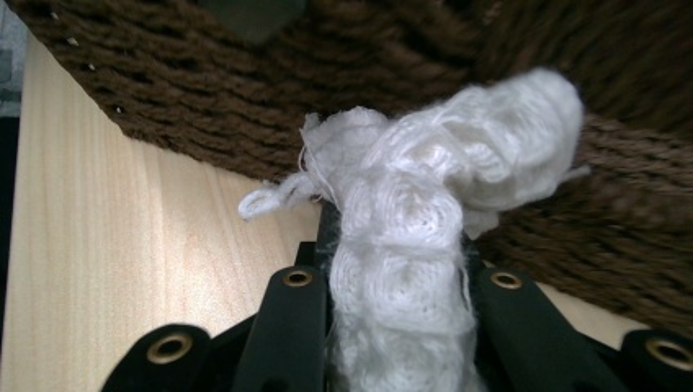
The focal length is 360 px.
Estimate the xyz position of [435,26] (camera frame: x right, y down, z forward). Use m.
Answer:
(0.016, -0.031, 0.064)

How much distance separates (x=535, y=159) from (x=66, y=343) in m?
0.16

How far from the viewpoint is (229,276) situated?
0.14m

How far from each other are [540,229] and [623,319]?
6.6 cm

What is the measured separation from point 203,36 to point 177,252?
0.296 feet

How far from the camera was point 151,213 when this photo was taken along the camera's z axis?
15.4cm

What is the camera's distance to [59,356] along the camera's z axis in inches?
4.95

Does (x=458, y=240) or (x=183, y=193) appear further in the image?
(x=183, y=193)

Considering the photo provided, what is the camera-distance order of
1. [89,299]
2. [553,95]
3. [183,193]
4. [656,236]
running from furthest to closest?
[183,193], [89,299], [656,236], [553,95]

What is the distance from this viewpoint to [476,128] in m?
0.06

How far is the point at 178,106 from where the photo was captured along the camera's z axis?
0.440 ft

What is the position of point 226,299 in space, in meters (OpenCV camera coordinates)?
(-0.047, 0.041, 0.138)

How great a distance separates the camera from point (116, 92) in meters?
0.14

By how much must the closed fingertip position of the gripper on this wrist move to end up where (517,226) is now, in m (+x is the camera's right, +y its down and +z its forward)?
(0.050, 0.004, 0.009)

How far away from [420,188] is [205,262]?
0.11 meters

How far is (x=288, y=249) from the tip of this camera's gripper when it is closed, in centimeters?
5.2

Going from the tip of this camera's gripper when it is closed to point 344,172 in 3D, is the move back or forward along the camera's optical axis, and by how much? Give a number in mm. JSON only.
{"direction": "back", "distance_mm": 34}

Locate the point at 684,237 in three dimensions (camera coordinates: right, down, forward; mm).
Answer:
(91, 11, 95)

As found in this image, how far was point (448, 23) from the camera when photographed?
63mm

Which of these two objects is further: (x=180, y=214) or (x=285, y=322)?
(x=180, y=214)

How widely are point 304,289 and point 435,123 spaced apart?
0.04 meters

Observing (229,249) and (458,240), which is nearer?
(458,240)

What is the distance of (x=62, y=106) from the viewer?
0.18 meters

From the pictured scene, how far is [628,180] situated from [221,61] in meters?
0.11

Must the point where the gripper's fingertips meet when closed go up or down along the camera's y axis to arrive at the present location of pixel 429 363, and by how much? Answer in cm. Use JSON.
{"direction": "down", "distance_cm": 2.1}

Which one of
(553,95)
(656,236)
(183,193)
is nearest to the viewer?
(553,95)

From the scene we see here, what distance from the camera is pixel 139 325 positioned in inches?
5.19
